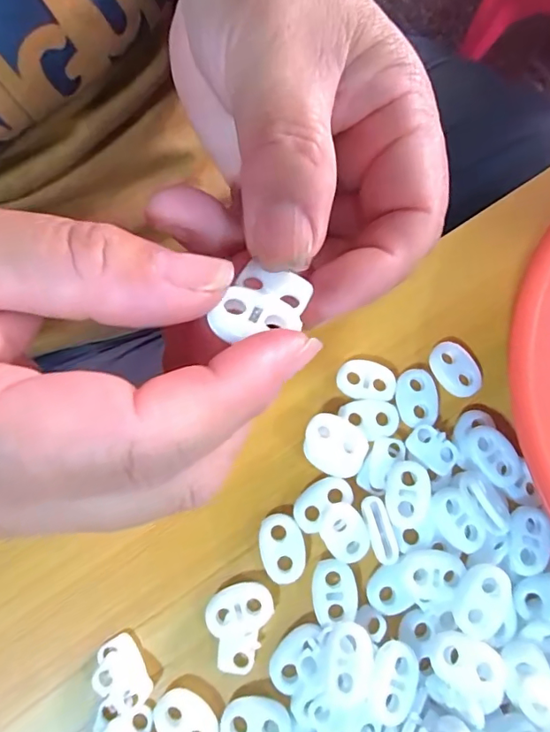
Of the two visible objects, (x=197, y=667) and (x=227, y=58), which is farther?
(x=197, y=667)

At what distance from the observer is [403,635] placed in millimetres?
165

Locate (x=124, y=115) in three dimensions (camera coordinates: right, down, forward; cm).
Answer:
(-5.9, -9.9, 19.6)

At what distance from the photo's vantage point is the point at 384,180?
0.424ft

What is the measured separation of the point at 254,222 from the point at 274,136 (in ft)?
0.07

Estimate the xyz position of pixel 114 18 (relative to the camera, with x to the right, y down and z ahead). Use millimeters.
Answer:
(-54, -117, 166)

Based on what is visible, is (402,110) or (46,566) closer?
(402,110)

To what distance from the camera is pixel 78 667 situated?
172 millimetres

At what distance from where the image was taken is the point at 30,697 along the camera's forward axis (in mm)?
171

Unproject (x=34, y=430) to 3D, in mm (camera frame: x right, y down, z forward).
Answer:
(-40, 11, 85)

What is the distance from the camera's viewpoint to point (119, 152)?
0.21m

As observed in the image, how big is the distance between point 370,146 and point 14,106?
0.12 metres

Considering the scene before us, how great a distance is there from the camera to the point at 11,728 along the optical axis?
0.17m

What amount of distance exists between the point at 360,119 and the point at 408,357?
0.300ft

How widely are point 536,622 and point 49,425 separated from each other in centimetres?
15.4

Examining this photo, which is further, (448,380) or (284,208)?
(448,380)

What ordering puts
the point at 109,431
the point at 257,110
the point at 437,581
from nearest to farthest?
1. the point at 109,431
2. the point at 257,110
3. the point at 437,581

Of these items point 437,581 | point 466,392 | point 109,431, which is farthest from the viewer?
point 466,392

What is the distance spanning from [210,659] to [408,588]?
70 mm

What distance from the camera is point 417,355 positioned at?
190 millimetres

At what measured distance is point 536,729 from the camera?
145 mm

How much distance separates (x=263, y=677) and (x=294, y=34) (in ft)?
0.63

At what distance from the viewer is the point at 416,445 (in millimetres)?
175
